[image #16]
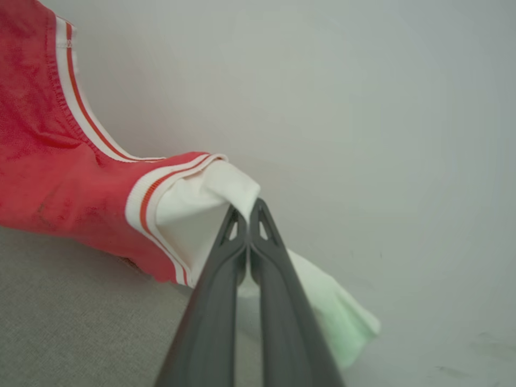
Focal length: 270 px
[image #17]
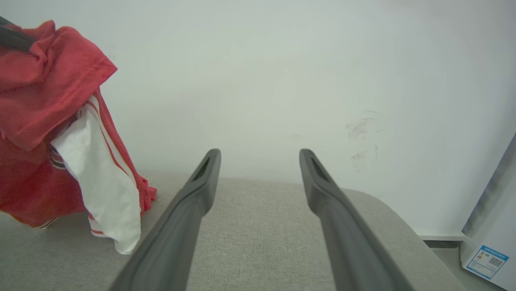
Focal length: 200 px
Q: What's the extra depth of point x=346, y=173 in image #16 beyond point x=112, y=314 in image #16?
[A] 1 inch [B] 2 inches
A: B
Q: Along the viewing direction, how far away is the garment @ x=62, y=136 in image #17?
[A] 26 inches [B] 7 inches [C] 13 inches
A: B
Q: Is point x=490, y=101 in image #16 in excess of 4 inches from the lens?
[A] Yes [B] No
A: A
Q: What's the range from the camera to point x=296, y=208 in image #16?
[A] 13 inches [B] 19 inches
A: A
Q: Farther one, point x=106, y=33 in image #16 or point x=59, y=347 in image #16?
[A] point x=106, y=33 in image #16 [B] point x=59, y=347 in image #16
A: A
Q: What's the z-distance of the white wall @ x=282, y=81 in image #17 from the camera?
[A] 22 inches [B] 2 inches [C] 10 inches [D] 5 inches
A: A
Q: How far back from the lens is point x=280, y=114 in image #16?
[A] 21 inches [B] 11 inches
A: B
